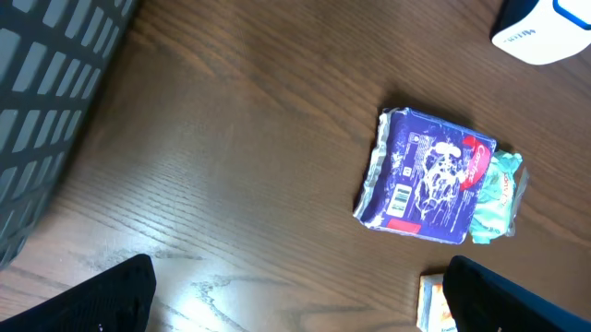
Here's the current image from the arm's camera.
1. The purple foil packet at x=429, y=161 less wide than 0.05 meters? Answer in JSON.
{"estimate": false}
2. checking depth order, the pale green packet at x=500, y=199 or the purple foil packet at x=429, y=161 nearer the camera? Answer in JSON.
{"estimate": "purple foil packet"}
3. Length of the straight line joining the purple foil packet at x=429, y=161 and the pale green packet at x=500, y=199? Give it in metres. Answer in JSON.
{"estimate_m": 0.122}
